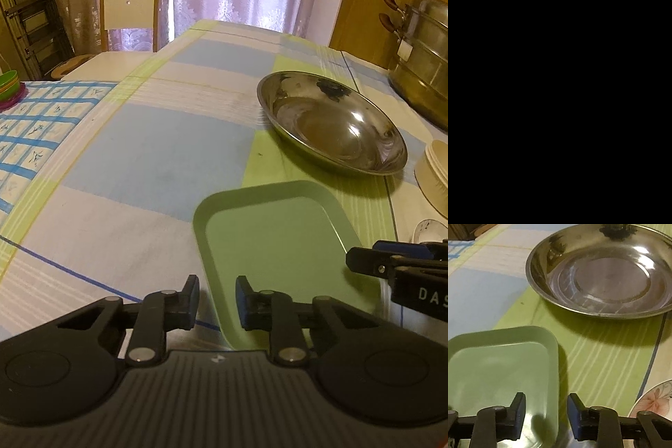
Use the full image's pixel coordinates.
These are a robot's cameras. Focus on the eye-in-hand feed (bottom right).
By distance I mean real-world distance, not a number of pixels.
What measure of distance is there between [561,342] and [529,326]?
0.037 meters

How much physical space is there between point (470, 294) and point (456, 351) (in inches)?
4.32

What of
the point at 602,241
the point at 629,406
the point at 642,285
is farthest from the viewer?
the point at 602,241

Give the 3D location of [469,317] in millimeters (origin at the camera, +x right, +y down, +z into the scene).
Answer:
(-120, -25, 278)

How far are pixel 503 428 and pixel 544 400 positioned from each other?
10.5 cm

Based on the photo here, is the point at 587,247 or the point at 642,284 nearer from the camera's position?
the point at 642,284

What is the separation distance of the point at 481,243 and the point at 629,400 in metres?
0.419

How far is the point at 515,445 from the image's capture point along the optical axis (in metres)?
0.165

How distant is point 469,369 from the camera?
8.83 inches

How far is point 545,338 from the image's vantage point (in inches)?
8.88

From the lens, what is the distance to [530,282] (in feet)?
0.801

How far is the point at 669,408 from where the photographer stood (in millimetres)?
160

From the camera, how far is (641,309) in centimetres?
23.3

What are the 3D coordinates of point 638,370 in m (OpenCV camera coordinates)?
(0.072, 0.031, 0.194)

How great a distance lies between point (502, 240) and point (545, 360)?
1.016 feet

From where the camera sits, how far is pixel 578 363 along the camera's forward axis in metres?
0.210

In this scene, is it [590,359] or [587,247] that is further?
[587,247]

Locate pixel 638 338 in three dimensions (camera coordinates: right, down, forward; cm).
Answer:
(8.0, 0.2, 21.6)

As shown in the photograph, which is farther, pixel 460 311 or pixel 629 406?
pixel 460 311

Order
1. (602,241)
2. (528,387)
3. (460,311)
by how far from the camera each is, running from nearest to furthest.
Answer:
(528,387) < (460,311) < (602,241)

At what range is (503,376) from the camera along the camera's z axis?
0.212 meters

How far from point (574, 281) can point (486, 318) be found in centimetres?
12.2

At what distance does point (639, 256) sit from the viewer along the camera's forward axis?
29.3 cm
